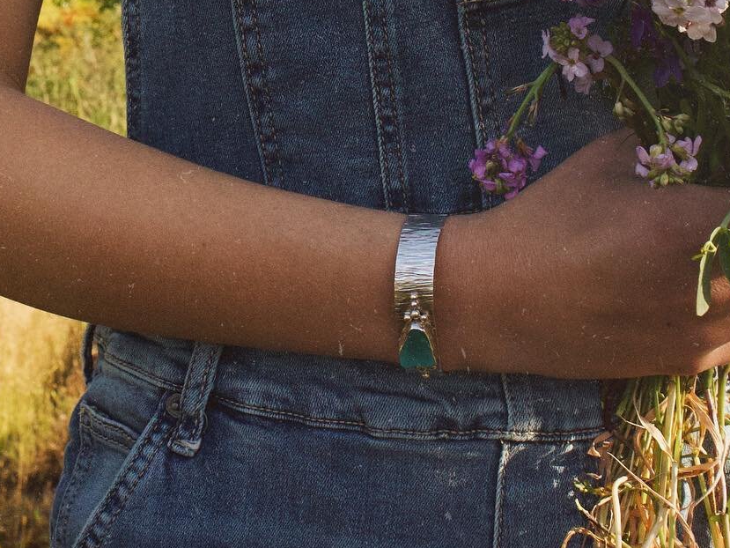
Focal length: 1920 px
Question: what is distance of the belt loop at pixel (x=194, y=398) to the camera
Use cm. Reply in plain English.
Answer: The depth of the belt loop at pixel (x=194, y=398) is 74.9 centimetres.

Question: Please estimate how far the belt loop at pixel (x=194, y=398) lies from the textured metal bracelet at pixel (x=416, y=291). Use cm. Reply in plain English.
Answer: The vector from the belt loop at pixel (x=194, y=398) to the textured metal bracelet at pixel (x=416, y=291) has a length of 10.2 centimetres.

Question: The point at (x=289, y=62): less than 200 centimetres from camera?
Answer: Yes

